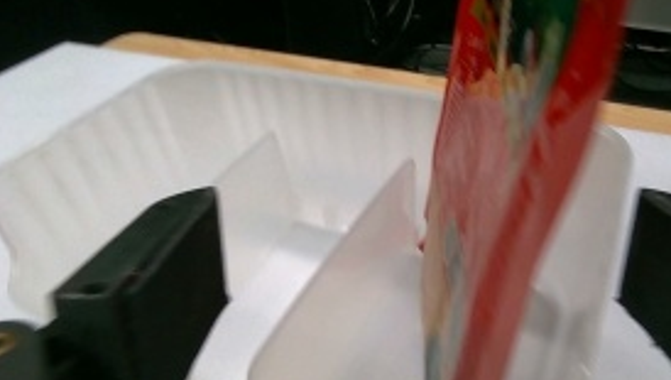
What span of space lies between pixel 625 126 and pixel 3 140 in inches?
18.85

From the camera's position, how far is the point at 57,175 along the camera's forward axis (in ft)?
0.823

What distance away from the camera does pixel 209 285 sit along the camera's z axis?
0.093 m

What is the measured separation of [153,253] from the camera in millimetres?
78

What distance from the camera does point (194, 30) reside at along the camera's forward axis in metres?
1.388

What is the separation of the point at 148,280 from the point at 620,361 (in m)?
0.216

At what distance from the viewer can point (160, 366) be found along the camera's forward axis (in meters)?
0.075

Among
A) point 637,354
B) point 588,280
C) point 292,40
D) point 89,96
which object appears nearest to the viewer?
point 588,280

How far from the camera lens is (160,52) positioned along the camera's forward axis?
0.578 metres

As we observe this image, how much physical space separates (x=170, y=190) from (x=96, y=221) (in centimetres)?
4.5

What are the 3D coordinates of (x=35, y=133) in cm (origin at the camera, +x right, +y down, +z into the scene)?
(-23.9, -4.5, 44.5)

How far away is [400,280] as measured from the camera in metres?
0.267

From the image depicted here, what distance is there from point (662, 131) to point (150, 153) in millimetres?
343

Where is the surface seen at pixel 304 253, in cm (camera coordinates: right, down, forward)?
(-1.6, 3.5, 29.5)

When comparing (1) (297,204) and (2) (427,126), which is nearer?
(2) (427,126)

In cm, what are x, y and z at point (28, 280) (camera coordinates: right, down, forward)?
(-13.2, 3.9, 23.8)

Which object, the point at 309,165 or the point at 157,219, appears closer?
the point at 157,219

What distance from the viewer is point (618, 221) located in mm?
160

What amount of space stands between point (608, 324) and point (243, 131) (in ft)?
0.694

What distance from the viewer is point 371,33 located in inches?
67.97

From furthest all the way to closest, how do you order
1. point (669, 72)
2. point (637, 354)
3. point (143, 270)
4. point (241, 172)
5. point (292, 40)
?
point (669, 72) → point (292, 40) → point (241, 172) → point (637, 354) → point (143, 270)

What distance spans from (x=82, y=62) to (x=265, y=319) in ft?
1.355

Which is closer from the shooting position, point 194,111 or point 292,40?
point 194,111
